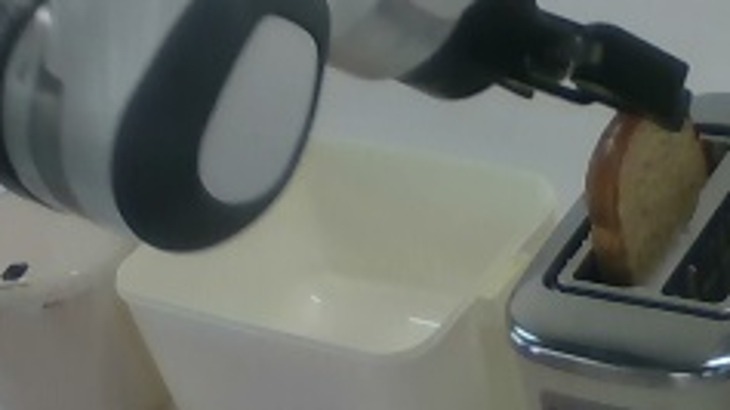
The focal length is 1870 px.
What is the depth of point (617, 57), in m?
0.807
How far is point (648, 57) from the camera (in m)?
0.820
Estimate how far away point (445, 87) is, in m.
0.809
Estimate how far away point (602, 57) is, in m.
0.802
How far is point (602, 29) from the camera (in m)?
0.804
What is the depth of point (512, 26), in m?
0.799
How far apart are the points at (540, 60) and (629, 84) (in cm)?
4.0
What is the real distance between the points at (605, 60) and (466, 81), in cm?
6.0
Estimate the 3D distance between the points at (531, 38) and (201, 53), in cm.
19.7
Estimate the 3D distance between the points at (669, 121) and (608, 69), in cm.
8.9
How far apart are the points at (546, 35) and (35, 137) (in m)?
0.241
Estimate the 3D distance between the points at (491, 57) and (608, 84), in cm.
5.2
